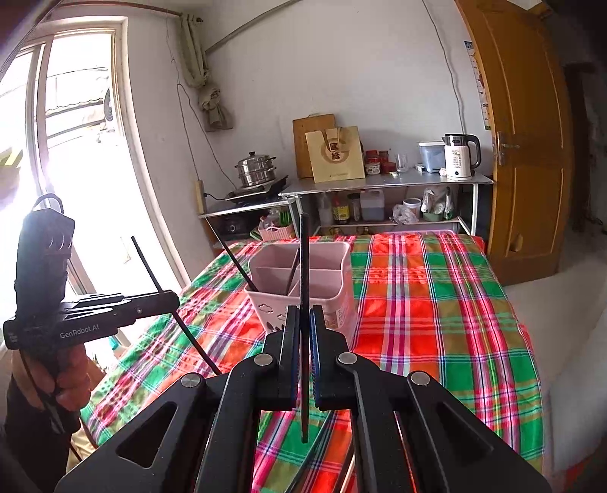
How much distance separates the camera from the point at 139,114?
About 0.98 m
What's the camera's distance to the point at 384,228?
About 1.54 m
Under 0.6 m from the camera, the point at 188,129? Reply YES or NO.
NO
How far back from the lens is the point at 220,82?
About 1.43 m
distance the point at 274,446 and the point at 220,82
About 2.14 m
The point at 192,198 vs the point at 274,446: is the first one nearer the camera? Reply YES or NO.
NO
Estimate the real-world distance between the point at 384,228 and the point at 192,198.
About 1.35 m
